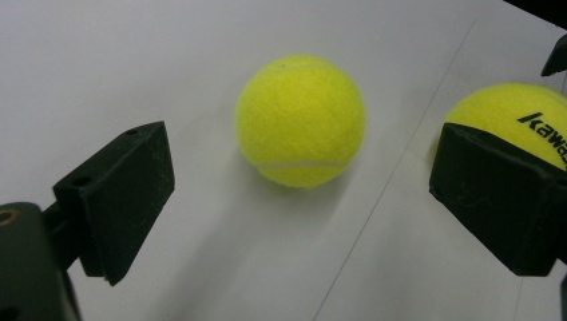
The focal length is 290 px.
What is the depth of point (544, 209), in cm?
5.9
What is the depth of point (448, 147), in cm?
8.1
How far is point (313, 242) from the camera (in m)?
0.156
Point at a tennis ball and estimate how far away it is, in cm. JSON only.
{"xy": [300, 109], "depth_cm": 11.9}
